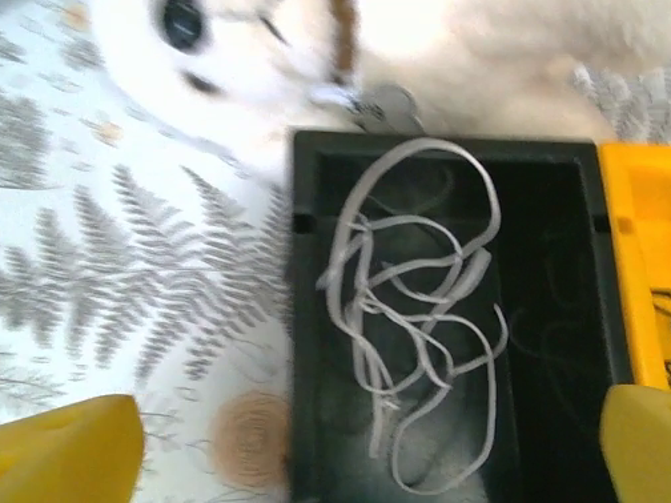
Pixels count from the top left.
Prompt: More than 300 millimeters between the camera and the yellow bin at column 629, row 213? Reply YES or NO.
Response: NO

Prompt: More than 300 millimeters between the camera and the black bin at column 555, row 346? Reply YES or NO.
Response: NO

Prompt: More than 300 millimeters between the camera and the spot at pixel column 60, row 213? Reply YES or NO.
Response: NO

